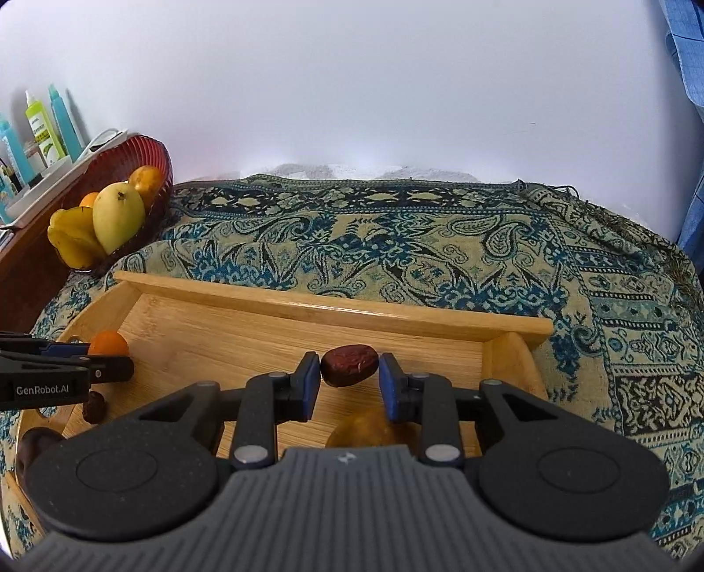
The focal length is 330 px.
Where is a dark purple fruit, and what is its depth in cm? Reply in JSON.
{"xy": [346, 366], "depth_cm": 13.7}
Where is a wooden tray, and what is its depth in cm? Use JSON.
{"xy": [187, 332], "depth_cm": 23.3}
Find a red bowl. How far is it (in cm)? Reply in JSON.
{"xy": [113, 165], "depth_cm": 40.4}
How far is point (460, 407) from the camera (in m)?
0.086
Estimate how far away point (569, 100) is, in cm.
30.3
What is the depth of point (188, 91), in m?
0.436
